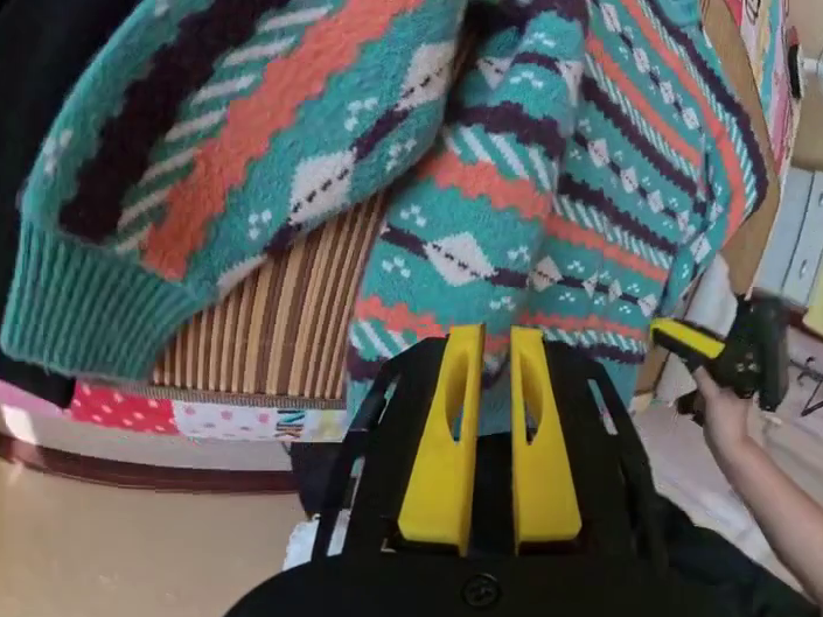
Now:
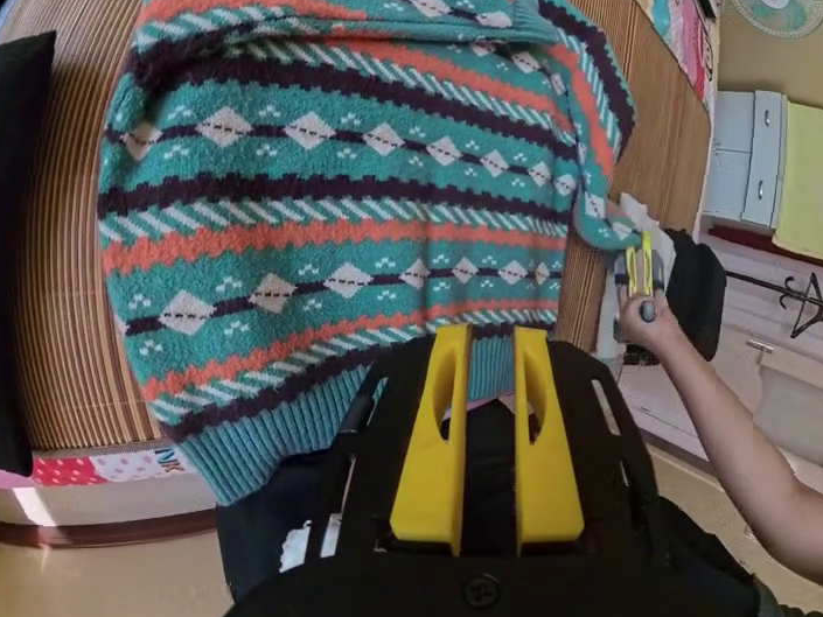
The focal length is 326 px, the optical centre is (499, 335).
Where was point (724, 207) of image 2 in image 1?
[767, 279]
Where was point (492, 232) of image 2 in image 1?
[641, 263]
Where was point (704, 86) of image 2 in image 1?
[781, 163]
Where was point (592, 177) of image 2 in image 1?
[713, 232]
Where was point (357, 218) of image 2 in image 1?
[567, 216]
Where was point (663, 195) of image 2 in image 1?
[737, 258]
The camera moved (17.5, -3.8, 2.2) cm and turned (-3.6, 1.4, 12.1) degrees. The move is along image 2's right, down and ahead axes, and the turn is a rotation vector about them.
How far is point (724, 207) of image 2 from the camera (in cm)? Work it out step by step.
Match in image 1: (767, 279)
Lens distortion: too large to triangulate
Depth by eye ≈ 171.3 cm
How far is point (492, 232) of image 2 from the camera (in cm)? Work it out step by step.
Match in image 1: (641, 263)
Lens distortion: too large to triangulate
Depth by eye ≈ 42.1 cm
